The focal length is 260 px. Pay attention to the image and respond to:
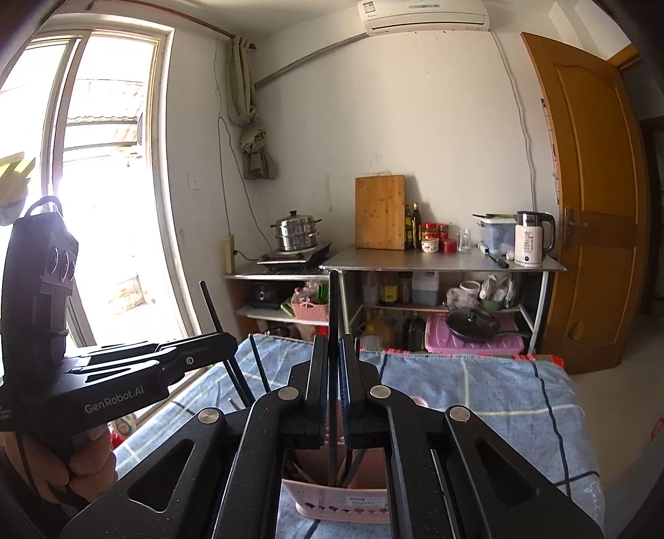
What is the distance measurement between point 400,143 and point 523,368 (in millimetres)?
1349

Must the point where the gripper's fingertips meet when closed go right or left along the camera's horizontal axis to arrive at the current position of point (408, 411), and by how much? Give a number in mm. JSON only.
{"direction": "right", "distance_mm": 22}

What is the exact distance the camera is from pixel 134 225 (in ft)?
7.664

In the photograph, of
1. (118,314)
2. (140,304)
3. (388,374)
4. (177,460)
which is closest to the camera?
(177,460)

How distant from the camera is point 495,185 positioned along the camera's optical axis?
116.2cm

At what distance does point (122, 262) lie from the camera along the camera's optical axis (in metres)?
2.551

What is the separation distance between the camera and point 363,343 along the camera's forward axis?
1457mm

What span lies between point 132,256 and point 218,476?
3.415 meters

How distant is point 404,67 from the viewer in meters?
1.117

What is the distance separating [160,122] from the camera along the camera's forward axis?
951mm

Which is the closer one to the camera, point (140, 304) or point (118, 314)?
point (118, 314)

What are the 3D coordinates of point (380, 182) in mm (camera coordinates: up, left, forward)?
(559, -290, 1391)

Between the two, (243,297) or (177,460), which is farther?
(243,297)

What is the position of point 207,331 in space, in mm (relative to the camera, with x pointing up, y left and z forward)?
(-309, 718, 1345)

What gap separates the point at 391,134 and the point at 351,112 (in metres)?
0.293

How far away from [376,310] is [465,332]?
0.608 meters

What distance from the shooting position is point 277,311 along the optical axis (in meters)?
1.468

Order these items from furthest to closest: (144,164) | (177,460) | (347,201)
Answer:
(347,201)
(144,164)
(177,460)

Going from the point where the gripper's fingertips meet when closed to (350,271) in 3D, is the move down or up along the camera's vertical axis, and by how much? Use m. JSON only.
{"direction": "up", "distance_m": 0.072}

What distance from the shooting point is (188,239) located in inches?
47.67

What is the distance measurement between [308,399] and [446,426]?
4.4cm

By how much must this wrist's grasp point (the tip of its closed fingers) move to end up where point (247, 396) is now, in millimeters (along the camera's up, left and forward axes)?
(-62, 70, 60)

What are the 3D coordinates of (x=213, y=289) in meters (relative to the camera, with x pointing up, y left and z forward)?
(-0.065, 0.680, 1.380)

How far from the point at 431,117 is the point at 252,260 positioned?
1.449 m

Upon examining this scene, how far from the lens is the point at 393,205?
1384mm

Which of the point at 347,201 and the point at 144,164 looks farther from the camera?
the point at 347,201

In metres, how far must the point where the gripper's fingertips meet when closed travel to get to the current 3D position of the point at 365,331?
1.350
